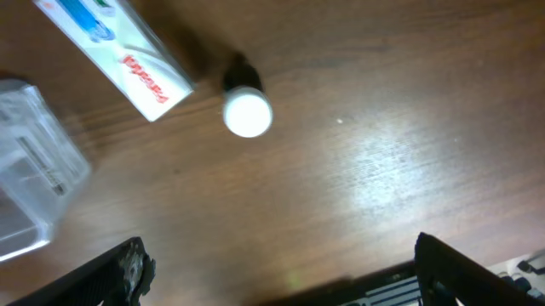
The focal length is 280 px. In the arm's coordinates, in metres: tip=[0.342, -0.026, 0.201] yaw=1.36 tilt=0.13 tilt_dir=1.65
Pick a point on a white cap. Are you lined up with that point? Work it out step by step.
White cap: at (247, 109)
Going straight down, the gripper lands at: (246, 109)
Error right in the picture ~ -0.003 m
Error up in the picture ~ 0.027 m
Picture right, in the arm's axes = (cos(yaw), sin(yaw)) = (cos(1.36), sin(1.36)) = (0.209, 0.978)
Picture up, in the arm's axes = (-sin(yaw), cos(yaw)) = (-0.978, 0.209)
Move = error right * picture right + error up * picture up = -0.003 * (0.209, 0.978) + 0.027 * (-0.978, 0.209) = (-0.027, 0.003) m
Target = tip + move = (0.342, -0.026) + (-0.027, 0.003) = (0.315, -0.023) m
Distance to move = sqrt((-0.027)**2 + 0.003**2) = 0.027 m
Lined up (within 0.02 m)? 0.027 >= 0.02, so no
